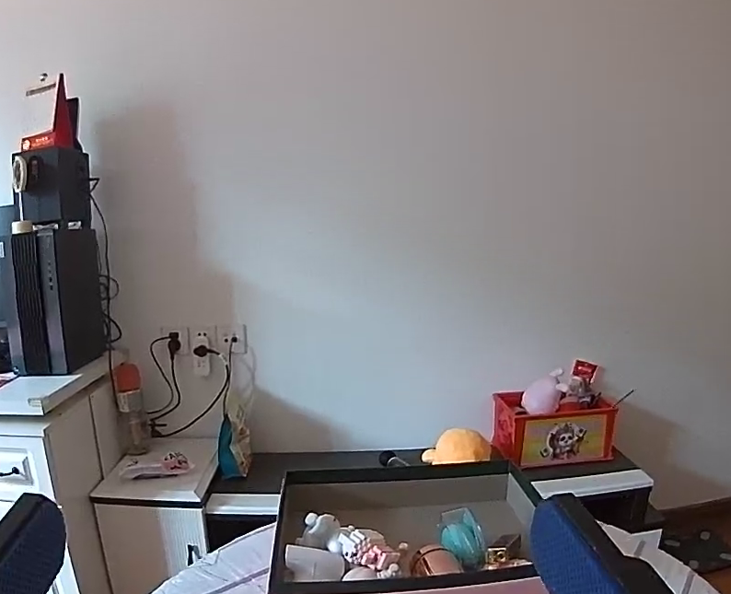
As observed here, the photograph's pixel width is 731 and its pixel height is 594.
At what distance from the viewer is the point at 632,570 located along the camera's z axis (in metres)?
0.081

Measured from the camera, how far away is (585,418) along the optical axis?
1.471m

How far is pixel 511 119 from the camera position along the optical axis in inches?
63.55

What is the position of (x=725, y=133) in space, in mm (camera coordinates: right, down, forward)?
(1293, -592, 1664)

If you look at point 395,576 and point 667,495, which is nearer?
point 395,576

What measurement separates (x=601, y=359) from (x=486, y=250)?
51.7 centimetres

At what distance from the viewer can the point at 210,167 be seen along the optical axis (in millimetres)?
1564

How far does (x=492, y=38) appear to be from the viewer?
159.3 cm

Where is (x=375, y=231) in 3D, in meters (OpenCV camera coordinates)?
(0.029, -0.186, 1.610)

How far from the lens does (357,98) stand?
5.184ft

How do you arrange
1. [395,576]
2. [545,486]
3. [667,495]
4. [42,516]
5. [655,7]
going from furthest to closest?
[667,495] > [655,7] > [545,486] > [395,576] > [42,516]

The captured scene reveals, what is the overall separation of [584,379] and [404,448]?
589 millimetres

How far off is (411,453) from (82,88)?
1480 mm

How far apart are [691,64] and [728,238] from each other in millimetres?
614

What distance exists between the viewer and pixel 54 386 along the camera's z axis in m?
1.147

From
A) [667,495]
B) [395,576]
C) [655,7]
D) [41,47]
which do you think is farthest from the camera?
[667,495]

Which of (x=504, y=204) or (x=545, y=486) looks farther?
(x=504, y=204)

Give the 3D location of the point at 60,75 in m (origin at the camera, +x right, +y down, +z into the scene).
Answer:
(-0.792, -0.609, 1.274)

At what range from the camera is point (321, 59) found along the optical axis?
5.135 ft

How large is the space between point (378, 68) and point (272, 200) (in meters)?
0.505

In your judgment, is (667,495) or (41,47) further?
(667,495)

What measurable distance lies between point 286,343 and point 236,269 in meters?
0.257

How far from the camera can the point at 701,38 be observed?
163.5 centimetres
